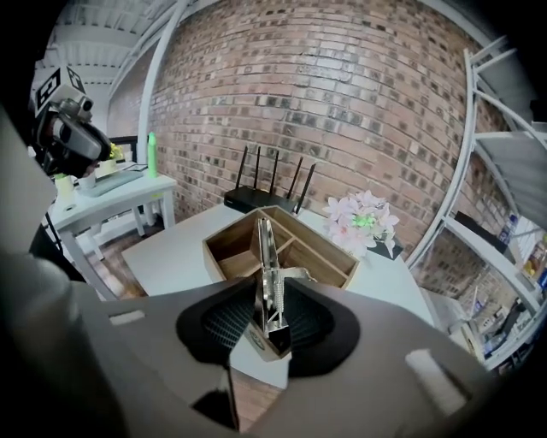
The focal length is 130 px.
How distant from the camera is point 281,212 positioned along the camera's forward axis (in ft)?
0.884

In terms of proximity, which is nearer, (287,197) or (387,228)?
(387,228)

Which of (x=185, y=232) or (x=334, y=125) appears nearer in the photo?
(x=185, y=232)

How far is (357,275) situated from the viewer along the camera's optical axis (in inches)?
11.71

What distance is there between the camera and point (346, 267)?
0.182 metres

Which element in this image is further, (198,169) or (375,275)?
(198,169)

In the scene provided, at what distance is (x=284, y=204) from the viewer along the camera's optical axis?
48.0cm

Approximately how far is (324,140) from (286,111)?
0.704ft

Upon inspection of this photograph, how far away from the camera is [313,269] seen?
17.6 centimetres

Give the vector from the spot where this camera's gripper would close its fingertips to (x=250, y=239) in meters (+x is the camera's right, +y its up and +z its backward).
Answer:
(-0.039, 0.003, -0.166)

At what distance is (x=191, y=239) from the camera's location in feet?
0.926

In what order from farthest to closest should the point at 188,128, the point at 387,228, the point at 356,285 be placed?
1. the point at 188,128
2. the point at 356,285
3. the point at 387,228

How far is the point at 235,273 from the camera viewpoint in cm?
23.2

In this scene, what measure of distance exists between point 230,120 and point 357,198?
27.89 inches

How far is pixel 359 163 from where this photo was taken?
17.83 inches

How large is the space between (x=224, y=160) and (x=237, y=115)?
10.01 inches

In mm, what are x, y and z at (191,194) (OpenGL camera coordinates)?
(-624, 165, -904)

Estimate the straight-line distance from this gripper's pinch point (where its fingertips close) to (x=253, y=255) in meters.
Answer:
0.179

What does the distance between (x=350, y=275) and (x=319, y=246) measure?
7.9 cm

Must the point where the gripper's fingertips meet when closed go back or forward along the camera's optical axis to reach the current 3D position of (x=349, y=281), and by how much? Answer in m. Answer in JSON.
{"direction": "forward", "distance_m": 0.030}

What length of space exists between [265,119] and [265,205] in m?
0.432

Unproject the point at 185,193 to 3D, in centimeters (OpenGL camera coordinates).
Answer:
(-70.3, 18.0, -93.1)

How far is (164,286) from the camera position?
6.69 inches

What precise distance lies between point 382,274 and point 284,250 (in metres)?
0.373

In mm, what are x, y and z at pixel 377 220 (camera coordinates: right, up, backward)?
(237, -10, -244)

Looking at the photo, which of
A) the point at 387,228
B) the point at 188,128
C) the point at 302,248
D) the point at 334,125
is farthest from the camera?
the point at 188,128

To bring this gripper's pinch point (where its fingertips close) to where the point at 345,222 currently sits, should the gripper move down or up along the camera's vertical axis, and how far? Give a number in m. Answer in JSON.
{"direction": "up", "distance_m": 0.037}
